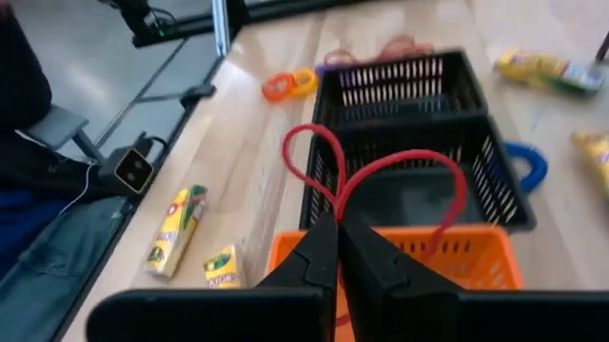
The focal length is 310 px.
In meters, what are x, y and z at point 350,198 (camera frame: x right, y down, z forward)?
(0.043, 0.025, 0.301)

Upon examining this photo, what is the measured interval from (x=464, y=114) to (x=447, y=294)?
0.861ft

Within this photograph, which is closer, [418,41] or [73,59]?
[418,41]

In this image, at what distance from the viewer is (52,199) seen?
70.9 centimetres

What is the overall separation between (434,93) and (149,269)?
357mm

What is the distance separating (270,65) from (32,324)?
1.907 feet

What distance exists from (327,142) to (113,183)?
0.822 feet

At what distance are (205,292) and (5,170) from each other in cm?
85.1

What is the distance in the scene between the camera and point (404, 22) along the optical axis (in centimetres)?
49.8

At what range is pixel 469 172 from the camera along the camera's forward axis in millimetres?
283

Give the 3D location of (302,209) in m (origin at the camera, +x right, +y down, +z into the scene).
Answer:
(-0.003, 0.029, 0.242)

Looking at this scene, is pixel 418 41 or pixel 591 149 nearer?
pixel 591 149

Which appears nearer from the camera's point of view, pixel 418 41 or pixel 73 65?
pixel 418 41

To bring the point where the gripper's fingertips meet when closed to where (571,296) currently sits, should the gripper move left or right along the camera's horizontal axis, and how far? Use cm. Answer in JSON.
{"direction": "right", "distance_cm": 1.9}

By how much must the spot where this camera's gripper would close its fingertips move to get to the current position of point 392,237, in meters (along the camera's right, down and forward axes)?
(0.048, 0.026, 0.100)

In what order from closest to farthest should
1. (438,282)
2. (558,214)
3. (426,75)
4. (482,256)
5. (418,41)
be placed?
(438,282) < (482,256) < (558,214) < (426,75) < (418,41)

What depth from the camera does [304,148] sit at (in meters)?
0.36

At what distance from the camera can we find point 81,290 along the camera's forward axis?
1.025 feet

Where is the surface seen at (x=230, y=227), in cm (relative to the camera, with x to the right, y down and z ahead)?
(-7.8, 5.7, 31.7)

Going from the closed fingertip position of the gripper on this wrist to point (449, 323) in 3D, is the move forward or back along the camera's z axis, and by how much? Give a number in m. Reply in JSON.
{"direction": "back", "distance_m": 0.072}

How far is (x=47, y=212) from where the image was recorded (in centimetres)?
66.2

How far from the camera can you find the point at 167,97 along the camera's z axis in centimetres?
220.8

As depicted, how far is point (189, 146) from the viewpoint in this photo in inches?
16.71

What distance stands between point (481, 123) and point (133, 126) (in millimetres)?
2255

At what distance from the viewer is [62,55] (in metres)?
3.35

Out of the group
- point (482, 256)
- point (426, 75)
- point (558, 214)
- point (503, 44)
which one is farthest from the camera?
point (503, 44)

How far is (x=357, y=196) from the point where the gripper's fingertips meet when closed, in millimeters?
196
